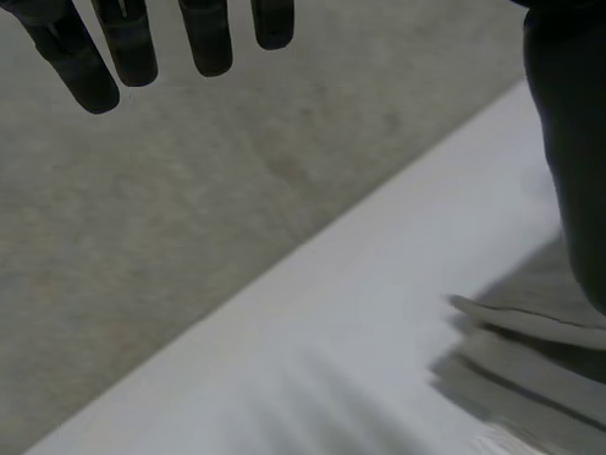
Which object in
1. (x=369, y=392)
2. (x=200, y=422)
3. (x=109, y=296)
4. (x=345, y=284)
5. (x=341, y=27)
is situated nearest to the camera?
(x=369, y=392)

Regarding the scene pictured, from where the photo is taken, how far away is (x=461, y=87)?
2.483 ft

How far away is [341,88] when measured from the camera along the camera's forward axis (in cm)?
68.1

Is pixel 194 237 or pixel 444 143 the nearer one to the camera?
pixel 194 237

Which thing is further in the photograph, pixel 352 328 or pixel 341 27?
pixel 341 27

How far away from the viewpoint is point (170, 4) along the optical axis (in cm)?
58.4

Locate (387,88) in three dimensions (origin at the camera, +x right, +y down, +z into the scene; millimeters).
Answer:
(124, -204, 709)

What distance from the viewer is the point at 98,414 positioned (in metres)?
0.543

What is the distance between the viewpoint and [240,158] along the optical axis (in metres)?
0.635

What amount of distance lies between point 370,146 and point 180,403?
43.9cm

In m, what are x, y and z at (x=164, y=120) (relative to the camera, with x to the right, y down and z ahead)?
(-0.174, -0.134, 0.594)

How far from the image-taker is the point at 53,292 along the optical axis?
0.563m

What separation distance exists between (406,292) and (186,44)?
40.6 cm

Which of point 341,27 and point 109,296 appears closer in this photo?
point 109,296

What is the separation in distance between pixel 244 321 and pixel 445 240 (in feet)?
0.782

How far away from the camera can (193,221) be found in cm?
61.9

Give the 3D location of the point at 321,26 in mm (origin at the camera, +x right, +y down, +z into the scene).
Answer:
(26, -277, 661)

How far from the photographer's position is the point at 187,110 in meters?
0.604

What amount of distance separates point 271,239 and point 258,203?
0.173ft

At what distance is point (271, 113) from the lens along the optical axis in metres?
0.646

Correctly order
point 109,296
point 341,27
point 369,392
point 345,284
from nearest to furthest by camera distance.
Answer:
point 369,392 < point 345,284 < point 109,296 < point 341,27

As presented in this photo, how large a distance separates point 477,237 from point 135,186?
0.401 m

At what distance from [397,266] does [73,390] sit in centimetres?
42.2
